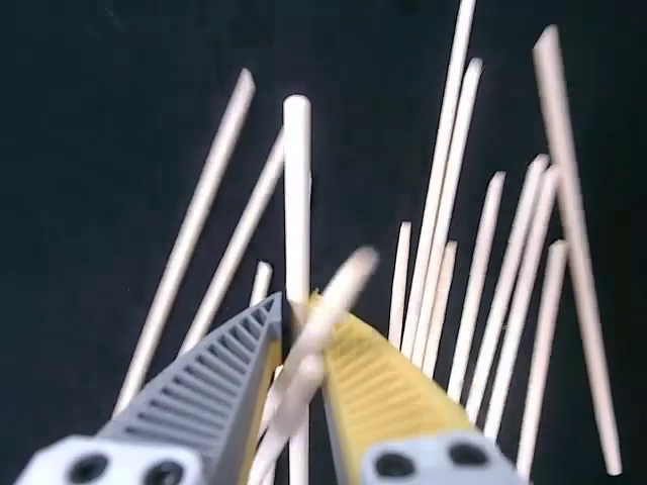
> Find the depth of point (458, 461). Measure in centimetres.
7.7 cm
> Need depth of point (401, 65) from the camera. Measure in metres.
0.220 m
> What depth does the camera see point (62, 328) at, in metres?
0.244 m
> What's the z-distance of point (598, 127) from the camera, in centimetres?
21.2 cm
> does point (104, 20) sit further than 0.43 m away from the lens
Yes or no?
no
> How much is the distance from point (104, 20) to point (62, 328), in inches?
6.3 in
